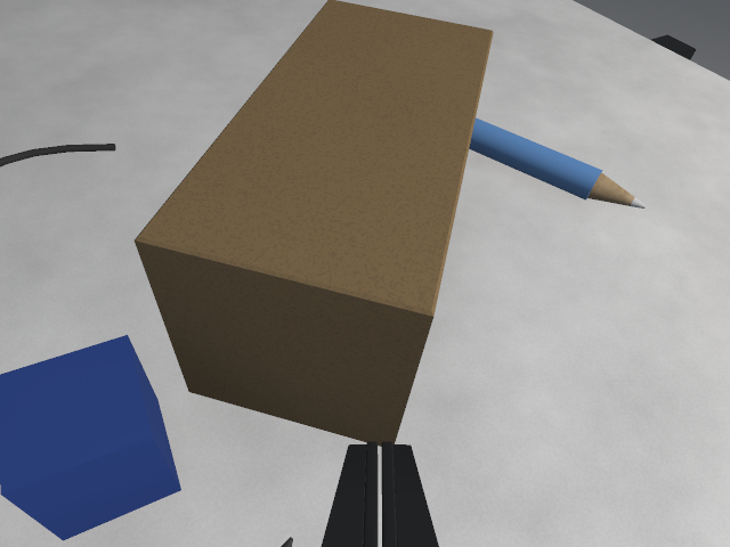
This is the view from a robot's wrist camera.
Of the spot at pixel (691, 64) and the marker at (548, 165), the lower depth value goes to the marker at (548, 165).
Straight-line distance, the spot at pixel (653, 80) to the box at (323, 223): 338mm.
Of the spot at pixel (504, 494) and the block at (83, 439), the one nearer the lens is the block at (83, 439).
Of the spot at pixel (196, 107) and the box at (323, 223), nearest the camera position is the box at (323, 223).
